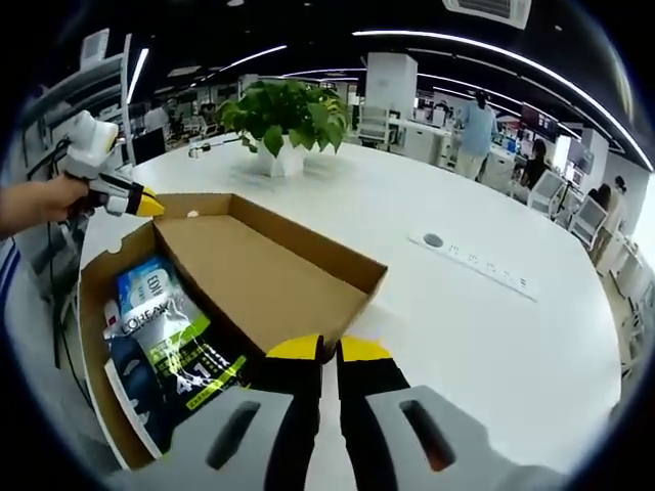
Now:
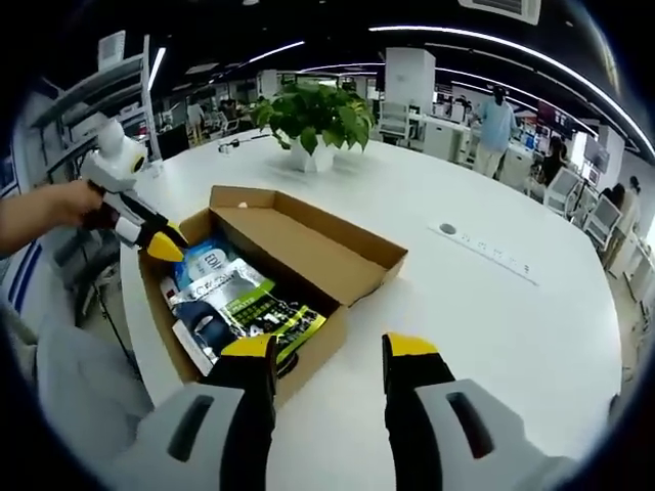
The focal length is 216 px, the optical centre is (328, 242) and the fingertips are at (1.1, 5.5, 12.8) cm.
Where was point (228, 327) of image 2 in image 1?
[154, 376]
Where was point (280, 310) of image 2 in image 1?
[213, 359]
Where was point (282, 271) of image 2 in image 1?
[212, 308]
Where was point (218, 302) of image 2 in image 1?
[147, 341]
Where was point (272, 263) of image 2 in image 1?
[203, 296]
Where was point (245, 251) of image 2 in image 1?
[183, 275]
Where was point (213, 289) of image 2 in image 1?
[144, 324]
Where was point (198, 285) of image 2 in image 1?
[131, 317]
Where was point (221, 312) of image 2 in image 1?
[148, 355]
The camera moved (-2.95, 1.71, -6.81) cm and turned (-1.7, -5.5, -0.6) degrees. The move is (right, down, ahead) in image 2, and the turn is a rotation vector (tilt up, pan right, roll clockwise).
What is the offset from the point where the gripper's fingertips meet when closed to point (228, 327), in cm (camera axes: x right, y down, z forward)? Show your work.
In image 1: (154, 376)
Lens distortion: too large to triangulate
Depth by eye ≈ 18.7 cm
Right of the camera ≈ -10.0 cm
Down from the camera ≈ 8.5 cm
Offset = (right, down, depth) - fingertips = (-10.0, 8.5, 18.7) - (1.1, 5.5, 12.8) = (-11.1, 3.0, 5.9) cm
Between the fingers? no
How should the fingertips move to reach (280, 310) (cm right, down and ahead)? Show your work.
In image 1: (213, 359)
Lens distortion: too large to triangulate
Depth by eye ≈ 21.6 cm
Right of the camera ≈ -5.0 cm
Down from the camera ≈ 7.2 cm
Offset = (right, down, depth) - fingertips = (-5.0, 7.2, 21.6) - (1.1, 5.5, 12.8) = (-6.1, 1.7, 8.8) cm
Between the fingers? no
